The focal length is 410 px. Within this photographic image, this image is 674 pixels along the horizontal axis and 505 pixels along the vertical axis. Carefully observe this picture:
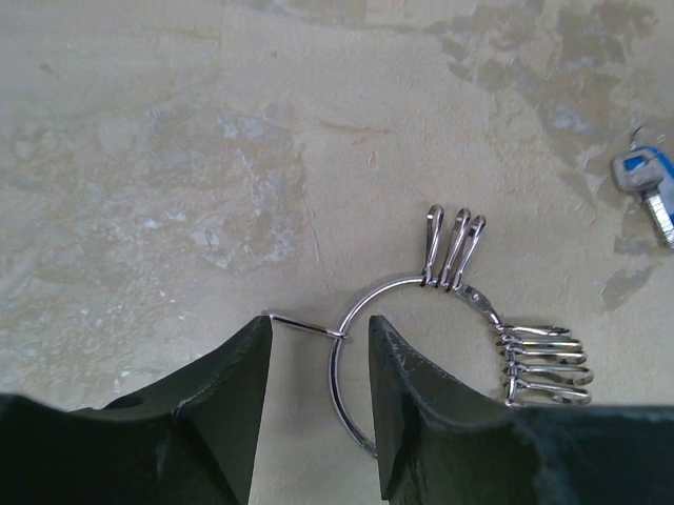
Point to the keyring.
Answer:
(332, 372)

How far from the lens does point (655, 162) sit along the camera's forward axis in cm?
20.9

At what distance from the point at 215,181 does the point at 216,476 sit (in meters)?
0.139

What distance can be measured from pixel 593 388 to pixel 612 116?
0.140 meters

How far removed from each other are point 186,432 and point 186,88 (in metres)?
0.179

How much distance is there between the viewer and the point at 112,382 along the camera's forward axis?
170 mm

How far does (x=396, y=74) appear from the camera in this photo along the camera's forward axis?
0.207m

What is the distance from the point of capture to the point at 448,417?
0.221 ft

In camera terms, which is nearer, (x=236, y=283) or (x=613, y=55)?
(x=236, y=283)

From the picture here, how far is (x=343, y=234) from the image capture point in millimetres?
190

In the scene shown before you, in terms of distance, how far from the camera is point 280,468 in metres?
0.170

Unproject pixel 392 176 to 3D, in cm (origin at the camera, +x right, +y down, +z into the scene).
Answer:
(2.4, -3.8, 19.7)

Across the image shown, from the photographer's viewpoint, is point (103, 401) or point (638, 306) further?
point (638, 306)

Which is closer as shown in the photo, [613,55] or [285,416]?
[285,416]

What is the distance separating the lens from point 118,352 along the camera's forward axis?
0.173 m

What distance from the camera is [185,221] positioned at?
0.185m

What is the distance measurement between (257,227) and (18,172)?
0.361ft

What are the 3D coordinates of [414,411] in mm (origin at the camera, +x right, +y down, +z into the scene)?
(13, 27, 71)
